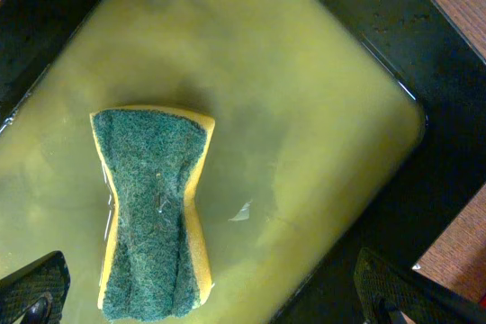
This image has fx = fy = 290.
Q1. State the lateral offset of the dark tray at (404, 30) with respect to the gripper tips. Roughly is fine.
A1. Right by 0.09 m

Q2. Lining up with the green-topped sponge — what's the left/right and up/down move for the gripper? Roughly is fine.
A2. Left by 0.02 m, up by 0.03 m

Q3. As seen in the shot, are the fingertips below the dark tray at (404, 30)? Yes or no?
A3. Yes

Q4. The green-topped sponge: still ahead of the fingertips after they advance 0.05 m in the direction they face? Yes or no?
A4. No

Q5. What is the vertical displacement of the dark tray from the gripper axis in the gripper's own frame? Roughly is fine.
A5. Up by 0.07 m

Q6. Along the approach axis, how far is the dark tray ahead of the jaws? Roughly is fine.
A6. 0.07 m

